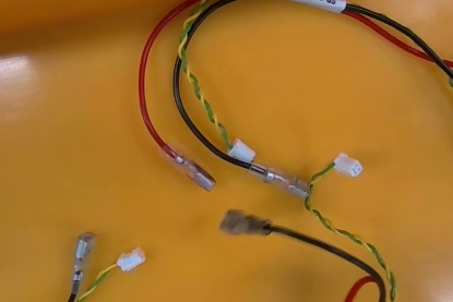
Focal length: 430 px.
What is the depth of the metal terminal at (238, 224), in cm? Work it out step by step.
Physical size ≈ 1.7 cm
Opposite edges: (222, 219), (268, 233)
Apparent size = √((268 - 222)² + (233 - 219)²) = 48 px
Depth = focal length × physical size / apparent size = 430 × 1.7 / 48 = 15.2 cm
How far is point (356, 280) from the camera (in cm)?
16.4
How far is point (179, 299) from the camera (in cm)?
16.0
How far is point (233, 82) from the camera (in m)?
0.144
